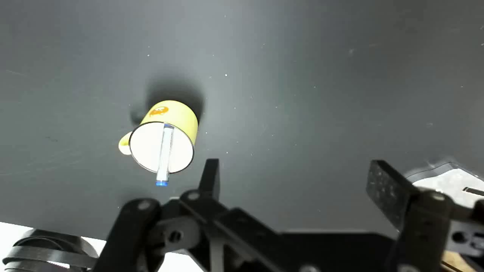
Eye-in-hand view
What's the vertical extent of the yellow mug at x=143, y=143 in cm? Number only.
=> 8.9
